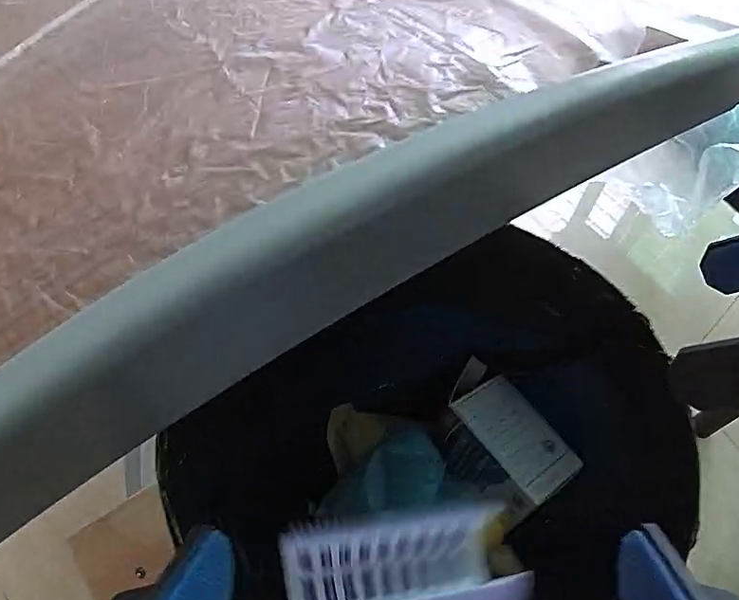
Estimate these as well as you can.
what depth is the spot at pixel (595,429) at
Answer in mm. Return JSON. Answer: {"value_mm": 279}
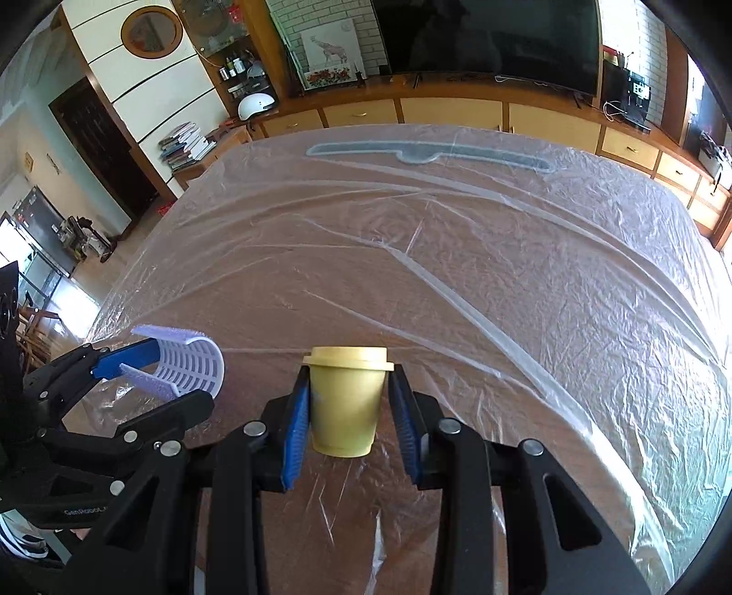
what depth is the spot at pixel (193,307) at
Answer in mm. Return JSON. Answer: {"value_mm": 230}
